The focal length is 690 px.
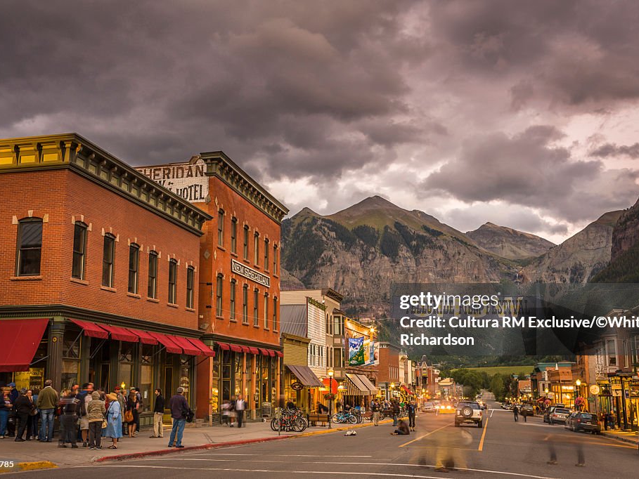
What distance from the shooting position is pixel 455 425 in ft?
153

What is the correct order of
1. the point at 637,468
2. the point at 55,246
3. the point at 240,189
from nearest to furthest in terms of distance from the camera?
the point at 637,468 → the point at 55,246 → the point at 240,189

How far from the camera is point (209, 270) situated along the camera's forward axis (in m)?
40.8

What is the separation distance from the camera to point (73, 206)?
2667cm

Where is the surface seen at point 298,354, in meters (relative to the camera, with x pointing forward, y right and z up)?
(58.78, -1.81, -9.85)

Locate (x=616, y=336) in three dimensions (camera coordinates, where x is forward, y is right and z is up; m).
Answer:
(66.89, 28.93, -9.50)

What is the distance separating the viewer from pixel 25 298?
84.1 feet

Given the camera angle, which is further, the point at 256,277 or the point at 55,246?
the point at 256,277

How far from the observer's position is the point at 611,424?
5136 cm

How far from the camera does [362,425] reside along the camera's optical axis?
2020 inches

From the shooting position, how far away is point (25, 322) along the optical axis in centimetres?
2529

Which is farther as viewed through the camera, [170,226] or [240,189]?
[240,189]

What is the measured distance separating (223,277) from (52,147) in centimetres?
1738

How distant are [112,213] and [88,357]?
6.33 m

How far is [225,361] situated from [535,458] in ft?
81.8

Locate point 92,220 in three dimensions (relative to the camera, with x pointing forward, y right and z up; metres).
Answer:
(28.04, -9.29, 0.79)

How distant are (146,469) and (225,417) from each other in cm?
2525

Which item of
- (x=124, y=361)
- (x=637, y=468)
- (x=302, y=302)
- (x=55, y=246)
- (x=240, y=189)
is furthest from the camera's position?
(x=302, y=302)

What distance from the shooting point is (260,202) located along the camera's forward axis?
49935 mm

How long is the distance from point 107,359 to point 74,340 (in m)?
3.33

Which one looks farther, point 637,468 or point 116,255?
point 116,255

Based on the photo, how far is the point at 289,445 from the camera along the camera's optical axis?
2650 centimetres

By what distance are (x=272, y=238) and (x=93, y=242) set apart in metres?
25.1
